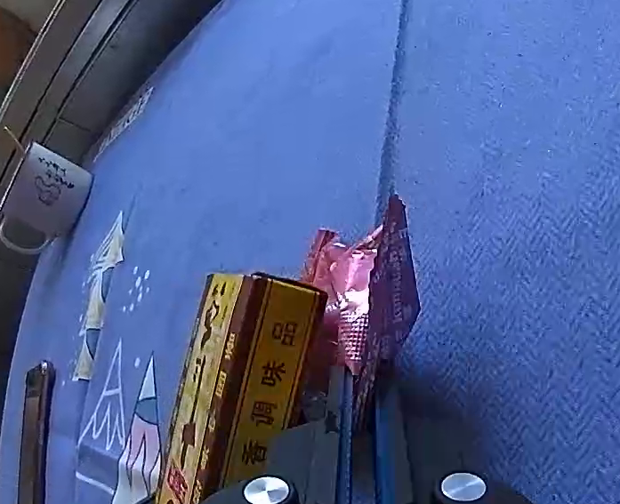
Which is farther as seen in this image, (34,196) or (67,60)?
(67,60)

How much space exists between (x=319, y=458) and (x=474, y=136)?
102 millimetres

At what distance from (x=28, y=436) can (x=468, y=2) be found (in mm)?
465

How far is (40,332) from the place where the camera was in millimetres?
532

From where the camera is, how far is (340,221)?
18.5cm

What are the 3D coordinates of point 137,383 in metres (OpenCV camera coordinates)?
(-0.093, 0.070, 0.278)

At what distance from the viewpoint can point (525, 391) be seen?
0.110 meters

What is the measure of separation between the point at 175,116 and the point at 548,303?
0.345 metres

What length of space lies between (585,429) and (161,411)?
201 mm

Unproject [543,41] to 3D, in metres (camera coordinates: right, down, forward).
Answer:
(0.067, -0.061, 0.140)

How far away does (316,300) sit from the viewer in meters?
0.141

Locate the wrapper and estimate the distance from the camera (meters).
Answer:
(384, 306), 0.113 meters

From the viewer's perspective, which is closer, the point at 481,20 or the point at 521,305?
the point at 521,305

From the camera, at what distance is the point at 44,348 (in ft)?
1.629

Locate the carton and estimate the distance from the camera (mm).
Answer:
(237, 390), 140 mm

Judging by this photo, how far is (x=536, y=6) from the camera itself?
0.147m

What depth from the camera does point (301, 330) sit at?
0.141 m

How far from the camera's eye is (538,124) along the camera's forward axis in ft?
0.434
